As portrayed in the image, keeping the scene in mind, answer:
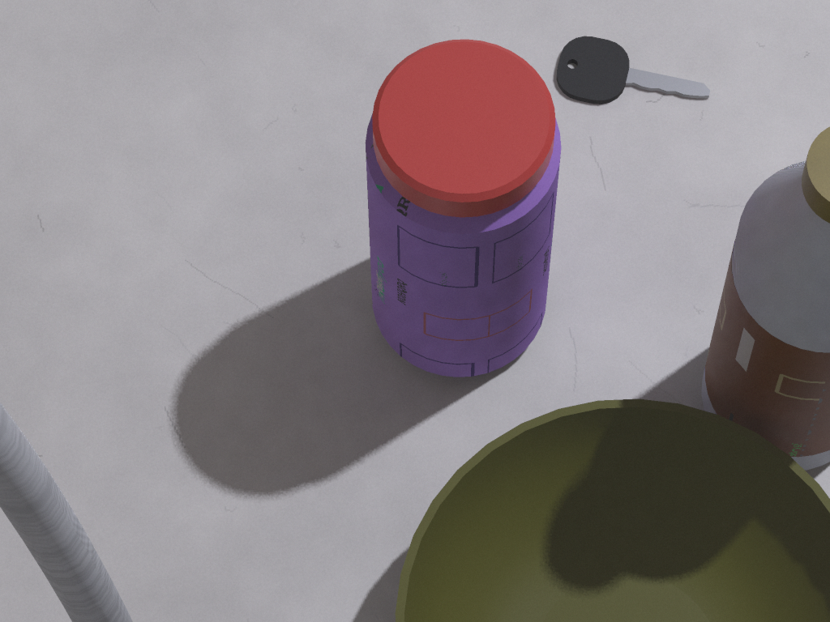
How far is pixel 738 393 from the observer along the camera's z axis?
3.150ft

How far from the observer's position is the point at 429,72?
2.952 feet

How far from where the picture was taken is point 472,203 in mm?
885

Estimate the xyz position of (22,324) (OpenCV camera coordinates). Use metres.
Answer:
(-0.143, 0.005, 1.025)

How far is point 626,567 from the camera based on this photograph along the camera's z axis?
0.98 m

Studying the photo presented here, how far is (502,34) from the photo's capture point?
1073 millimetres

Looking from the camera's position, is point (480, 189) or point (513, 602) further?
point (513, 602)

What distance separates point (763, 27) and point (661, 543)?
0.702 feet

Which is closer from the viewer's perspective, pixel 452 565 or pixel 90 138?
pixel 452 565

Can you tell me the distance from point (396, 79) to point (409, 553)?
0.524 ft

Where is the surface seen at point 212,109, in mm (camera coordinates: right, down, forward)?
(-76, -76, 1060)

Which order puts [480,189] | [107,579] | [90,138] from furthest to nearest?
[90,138] → [480,189] → [107,579]

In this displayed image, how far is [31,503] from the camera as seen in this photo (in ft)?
2.19

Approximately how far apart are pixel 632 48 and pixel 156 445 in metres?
0.24

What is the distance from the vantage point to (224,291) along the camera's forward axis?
103.0cm

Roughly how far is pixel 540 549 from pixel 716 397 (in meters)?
0.08

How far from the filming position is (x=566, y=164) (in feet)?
3.45
